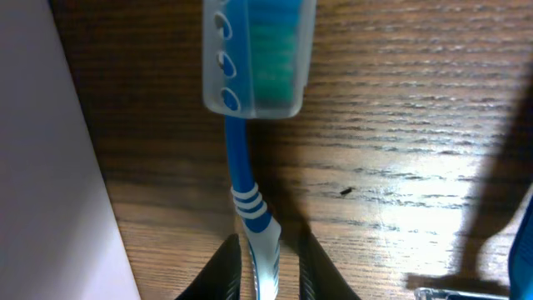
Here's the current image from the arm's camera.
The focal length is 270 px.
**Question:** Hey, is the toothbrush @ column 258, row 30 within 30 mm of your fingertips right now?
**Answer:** Nope

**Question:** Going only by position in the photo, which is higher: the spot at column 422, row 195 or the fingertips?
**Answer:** The spot at column 422, row 195

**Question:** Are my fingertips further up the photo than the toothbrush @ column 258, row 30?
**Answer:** Nope

